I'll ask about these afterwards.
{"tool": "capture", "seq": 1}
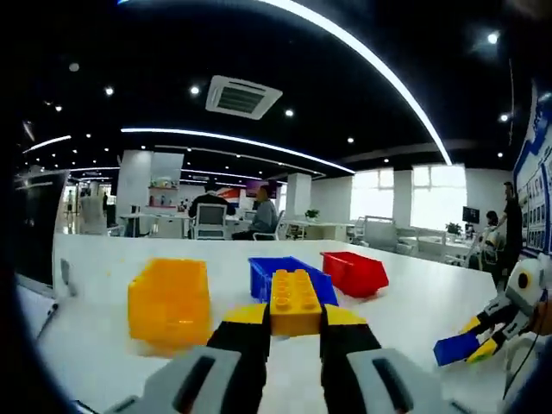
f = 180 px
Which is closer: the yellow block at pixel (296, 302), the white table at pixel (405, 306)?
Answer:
yellow block
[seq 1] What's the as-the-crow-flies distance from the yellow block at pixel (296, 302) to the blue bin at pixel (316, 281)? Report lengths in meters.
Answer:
0.23
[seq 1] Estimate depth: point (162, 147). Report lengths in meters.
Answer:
3.80
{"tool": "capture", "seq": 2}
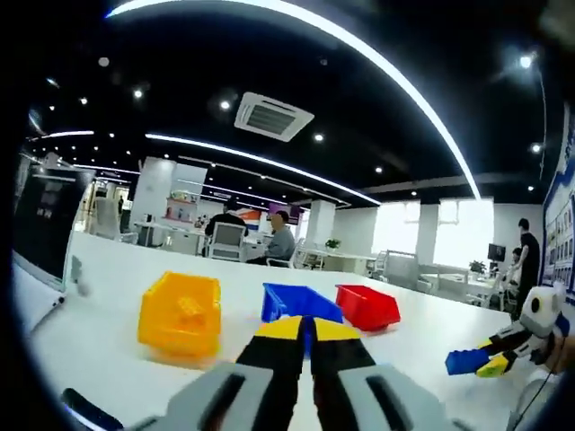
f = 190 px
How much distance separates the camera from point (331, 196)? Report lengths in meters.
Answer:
5.78
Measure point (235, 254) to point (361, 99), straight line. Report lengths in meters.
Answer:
2.75
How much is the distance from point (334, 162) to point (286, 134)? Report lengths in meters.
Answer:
1.69
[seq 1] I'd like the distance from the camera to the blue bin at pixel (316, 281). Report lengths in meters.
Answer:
0.33
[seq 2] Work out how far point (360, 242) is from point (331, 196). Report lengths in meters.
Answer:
1.67
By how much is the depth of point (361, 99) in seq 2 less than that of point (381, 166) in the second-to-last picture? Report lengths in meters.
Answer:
2.76
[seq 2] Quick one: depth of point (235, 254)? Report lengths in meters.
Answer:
2.59
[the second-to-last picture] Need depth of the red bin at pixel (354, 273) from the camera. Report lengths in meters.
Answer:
0.38
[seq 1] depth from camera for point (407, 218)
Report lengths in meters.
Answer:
4.06
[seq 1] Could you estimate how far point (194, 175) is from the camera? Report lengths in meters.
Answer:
4.95
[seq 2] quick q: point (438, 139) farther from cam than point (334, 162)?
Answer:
no
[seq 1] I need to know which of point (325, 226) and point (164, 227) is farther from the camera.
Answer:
point (325, 226)
